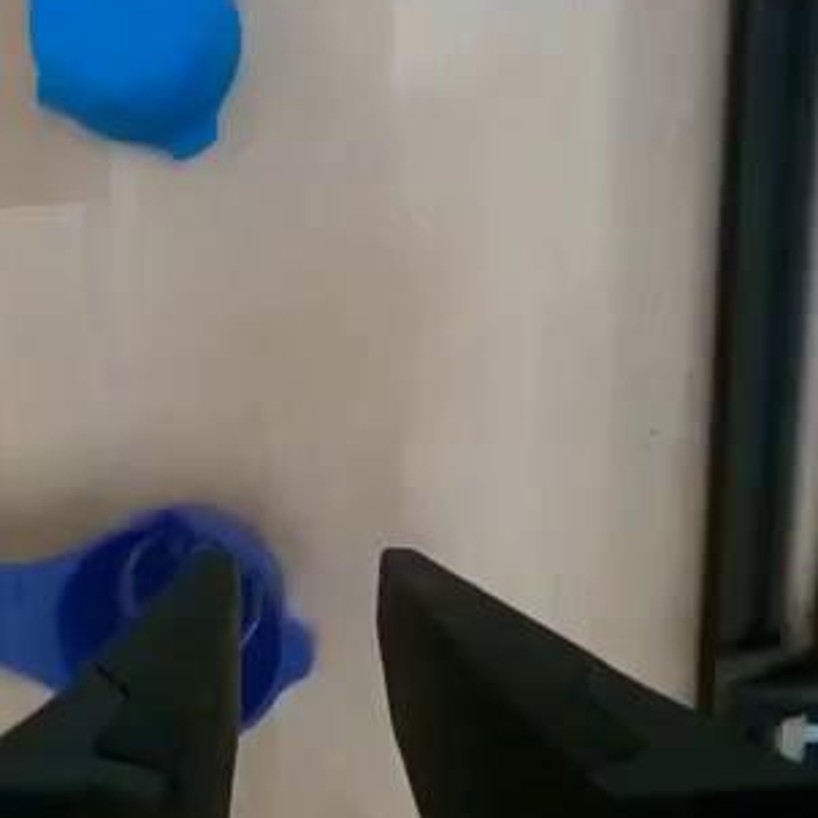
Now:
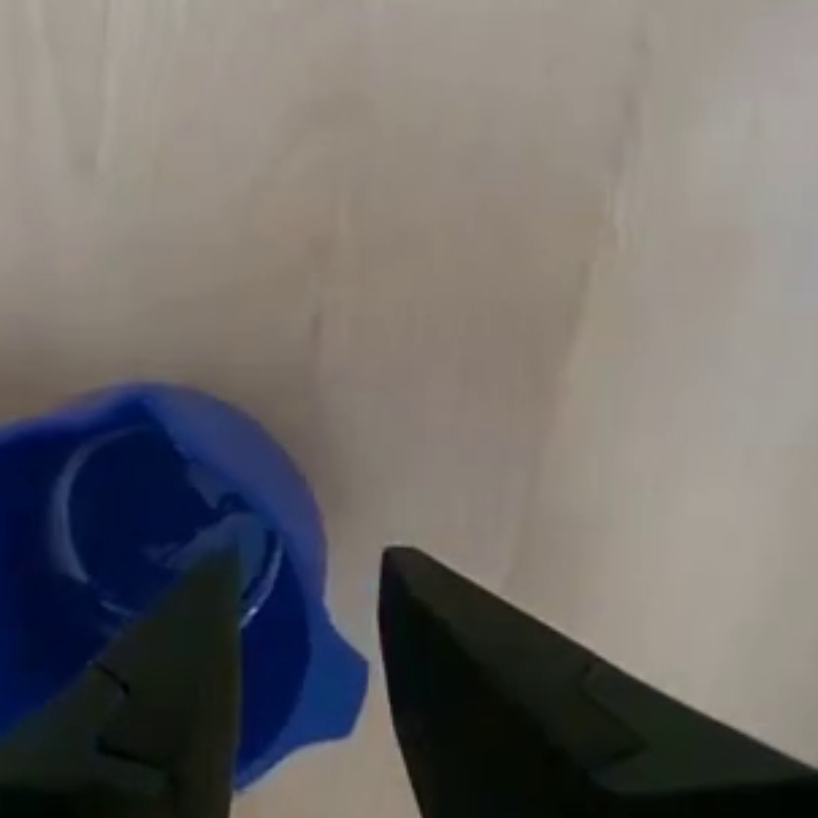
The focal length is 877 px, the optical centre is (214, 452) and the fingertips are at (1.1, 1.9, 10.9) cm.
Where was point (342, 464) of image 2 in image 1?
[291, 532]
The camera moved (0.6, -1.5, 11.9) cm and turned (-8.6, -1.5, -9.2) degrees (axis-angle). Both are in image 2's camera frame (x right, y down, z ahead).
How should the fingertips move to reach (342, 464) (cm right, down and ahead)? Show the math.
In image 1: (291, 532)
Lens distortion: small
Corrected for the turn = (291, 532) rotated by (8.6, 1.5, 9.2) degrees = (311, 414)
Disparity in y = 414 - 464 = -50 px
Pixels from centre = 414 - 452 = -38 px
Depth = (focal length * move down - pixels from centre * move ahead) / disparity = (877 * (-1.5) - (-38) * 11.9) / (-50) = (-1315.5 - (-452.2)) / (-50) = -863.3 / (-50) = 17.3 cm
Right of the camera = (x - centre x) * depth / focal length = (342 - 214) * 17.3 / 877 = 2.5 cm
Down from the camera = (y - centre y) * depth / focal length = (464 - 452) * 17.3 / 877 = 0.2 cm
From the fingertips = (right, down, depth) - fingertips = (2.5, 0.2, 17.3) - (1.1, 1.9, 10.9) = (1.4, -1.7, 6.4) cm
Is that point where the fingertips would close? no
